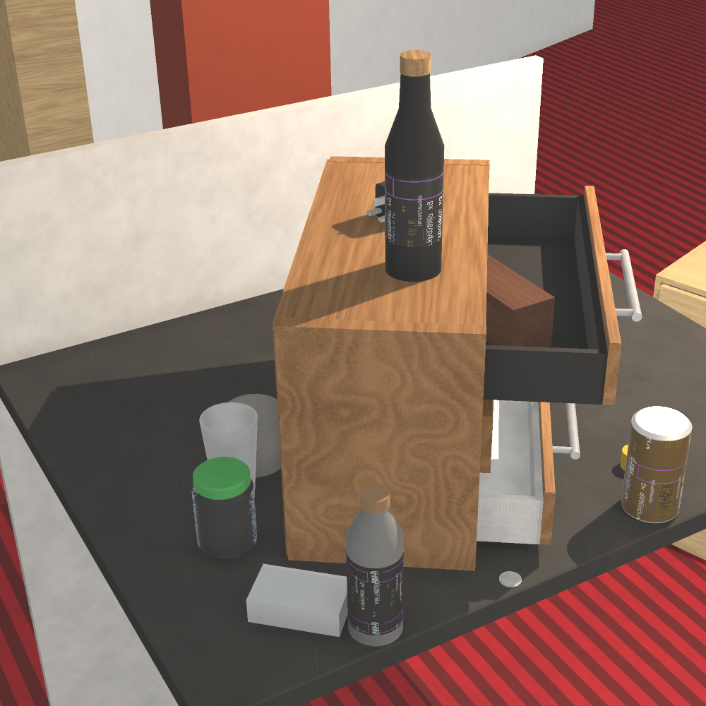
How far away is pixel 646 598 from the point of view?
248.5cm

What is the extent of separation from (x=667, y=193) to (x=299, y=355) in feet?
11.13

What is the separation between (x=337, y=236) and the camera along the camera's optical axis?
133.8cm

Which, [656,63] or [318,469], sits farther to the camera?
[656,63]

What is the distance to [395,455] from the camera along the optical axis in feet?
4.03

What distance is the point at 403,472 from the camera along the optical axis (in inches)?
48.70

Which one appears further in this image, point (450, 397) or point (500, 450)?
point (500, 450)

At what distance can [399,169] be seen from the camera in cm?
118.2

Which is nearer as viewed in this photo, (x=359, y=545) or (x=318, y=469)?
(x=359, y=545)

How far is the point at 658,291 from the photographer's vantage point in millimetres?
2509

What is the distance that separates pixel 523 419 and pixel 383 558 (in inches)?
16.75

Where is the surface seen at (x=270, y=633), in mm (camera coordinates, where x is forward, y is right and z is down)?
(1217, -85, 287)

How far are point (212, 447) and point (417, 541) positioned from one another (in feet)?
0.84

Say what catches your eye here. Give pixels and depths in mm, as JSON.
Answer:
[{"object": "bottle", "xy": [375, 570], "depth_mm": 1148}]

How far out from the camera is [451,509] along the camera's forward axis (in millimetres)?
1255

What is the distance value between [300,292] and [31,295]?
589 millimetres

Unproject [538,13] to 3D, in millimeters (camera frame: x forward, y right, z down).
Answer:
(5729, 893, -1638)

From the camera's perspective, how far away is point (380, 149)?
184.6 cm
